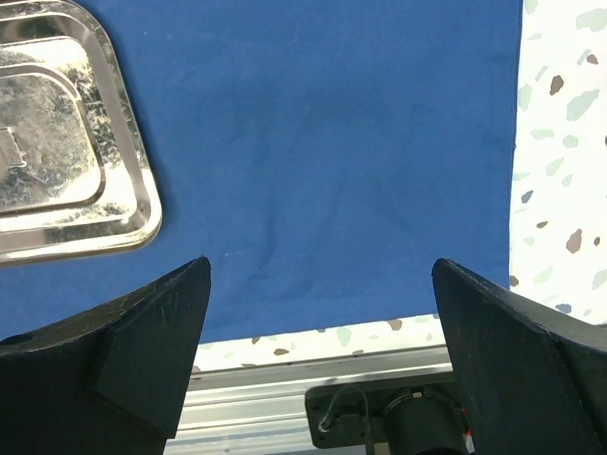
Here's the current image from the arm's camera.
Taken left-right from the claw, the shiny steel tray @ [78, 192] is located one hundred seventy-two millimetres to the left.
Right now, the blue cloth @ [327, 115] is one hundred thirty-eight millimetres from the gripper tips.
Ignoring sideways offset, the shiny steel tray @ [78, 192] is ahead of the fingertips along the approach axis by one hundred nine millimetres.
